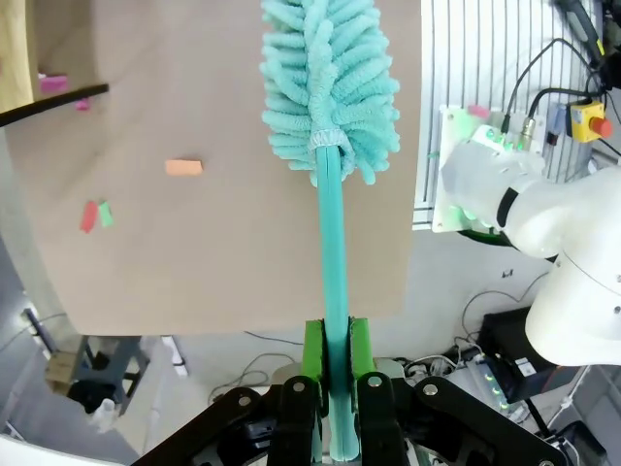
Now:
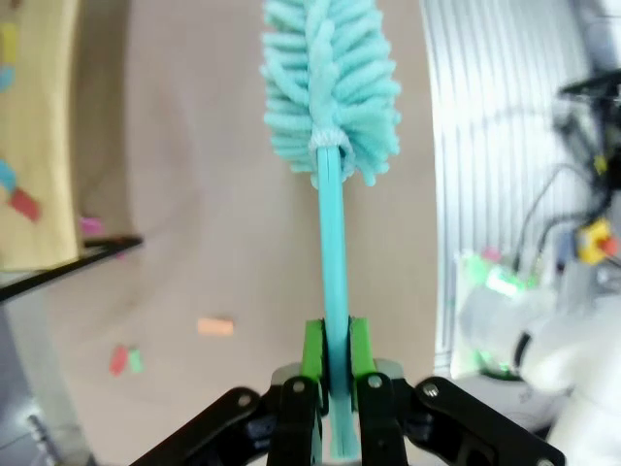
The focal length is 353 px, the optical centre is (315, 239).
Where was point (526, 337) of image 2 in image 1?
[512, 194]
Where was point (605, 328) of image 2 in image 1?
[596, 195]
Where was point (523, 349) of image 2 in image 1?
[509, 207]
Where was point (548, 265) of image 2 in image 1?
[539, 132]
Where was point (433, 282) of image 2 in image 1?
[414, 123]
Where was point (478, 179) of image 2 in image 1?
[468, 33]
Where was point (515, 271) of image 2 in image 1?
[503, 132]
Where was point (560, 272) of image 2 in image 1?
[551, 143]
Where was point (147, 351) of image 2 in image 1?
[117, 204]
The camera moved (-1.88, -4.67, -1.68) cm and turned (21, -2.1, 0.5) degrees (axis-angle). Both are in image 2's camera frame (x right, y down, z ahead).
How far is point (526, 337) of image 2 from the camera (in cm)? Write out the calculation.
In image 1: (512, 194)
Lens distortion: too large to triangulate
Estimated depth: about 43.8 cm
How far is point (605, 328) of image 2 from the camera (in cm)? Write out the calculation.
In image 1: (596, 195)
Lens distortion: too large to triangulate
Estimated depth: about 30.2 cm
